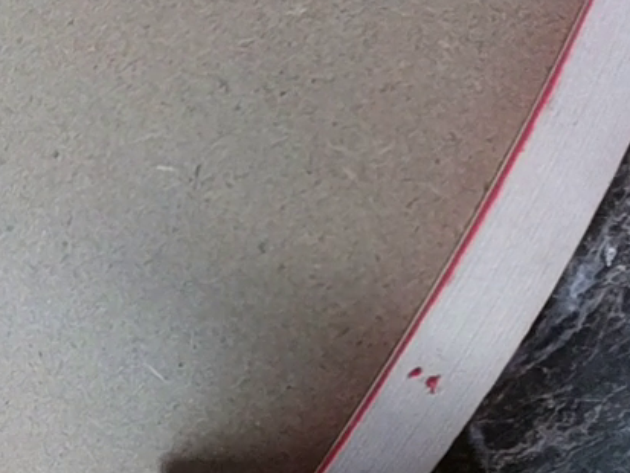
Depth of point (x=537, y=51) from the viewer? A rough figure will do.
It's about 9 cm away.
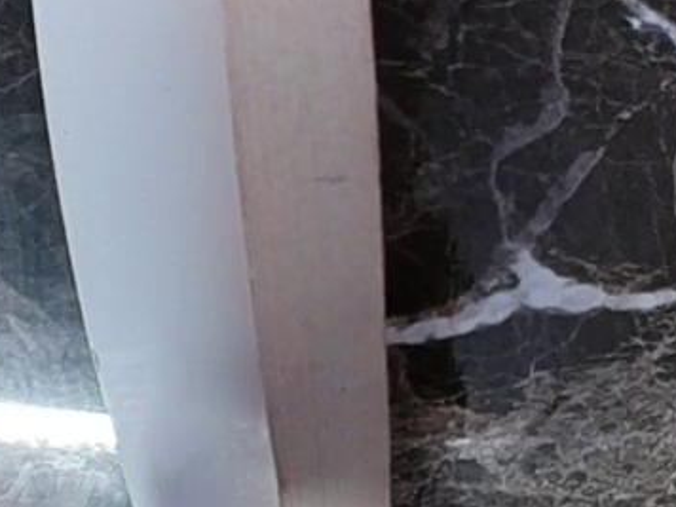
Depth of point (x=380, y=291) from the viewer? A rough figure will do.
It's about 8 cm away.
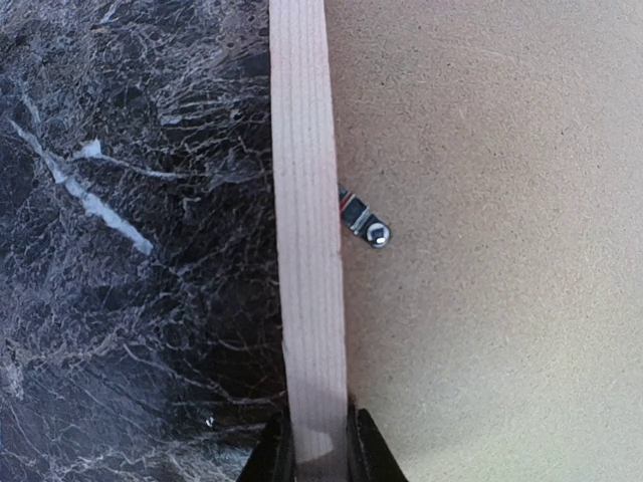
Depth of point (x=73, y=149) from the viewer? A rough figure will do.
It's about 10 cm away.
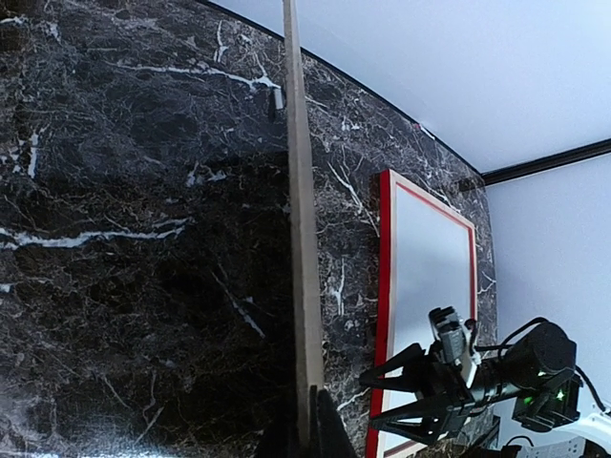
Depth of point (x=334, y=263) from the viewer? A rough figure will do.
It's about 39 cm away.
